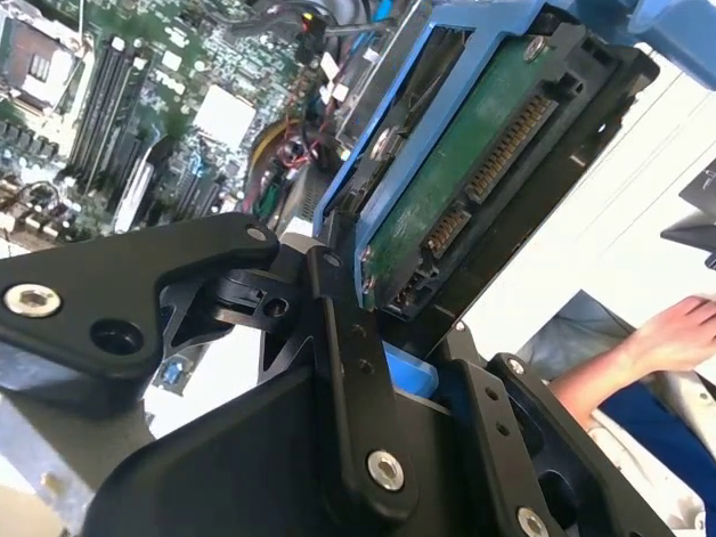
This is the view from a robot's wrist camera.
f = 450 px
Checking: how far is the point at [432, 366] from my camera right now in m?
Answer:
The estimated depth of the point at [432, 366] from the camera is 0.114 m.
Say the depth of the point at [685, 155]. [m]
Answer:
Judging by eye, the point at [685, 155] is 0.478 m from the camera.
The point at [674, 385] or the point at [712, 171], which one's closer?
Answer:
Of the point at [712, 171] and the point at [674, 385], the shallower in depth is the point at [712, 171].
distance from camera to the point at [274, 519] in m?
Answer:
Seen from the camera, the point at [274, 519] lies at a depth of 0.060 m.
